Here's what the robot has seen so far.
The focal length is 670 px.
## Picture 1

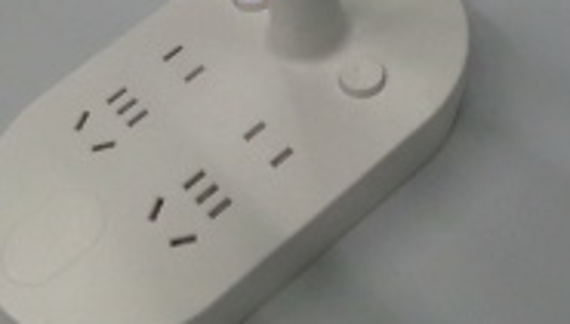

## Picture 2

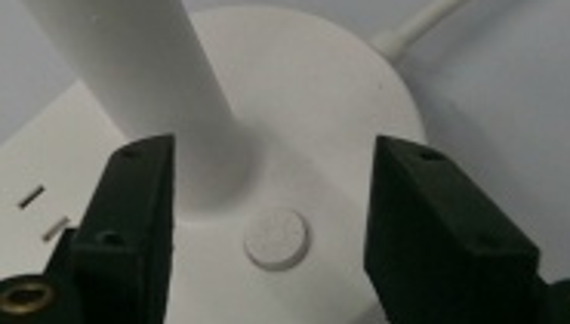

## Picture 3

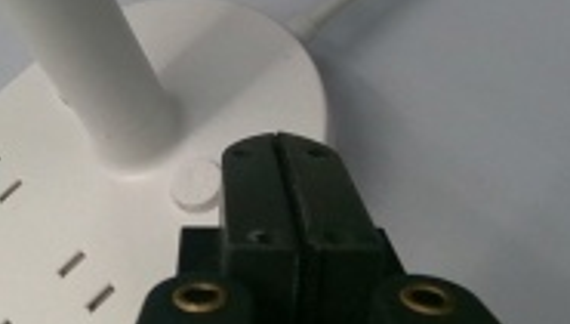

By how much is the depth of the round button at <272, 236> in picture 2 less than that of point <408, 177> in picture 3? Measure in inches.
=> 1.9 inches
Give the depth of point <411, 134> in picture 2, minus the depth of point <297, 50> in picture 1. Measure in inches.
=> -2.3 inches
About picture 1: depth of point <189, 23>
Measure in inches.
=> 9.1 inches
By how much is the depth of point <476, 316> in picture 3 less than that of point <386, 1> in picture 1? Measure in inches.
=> 6.1 inches
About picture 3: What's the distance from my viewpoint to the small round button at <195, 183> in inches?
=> 6.5 inches
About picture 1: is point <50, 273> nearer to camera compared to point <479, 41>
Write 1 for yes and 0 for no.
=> 1
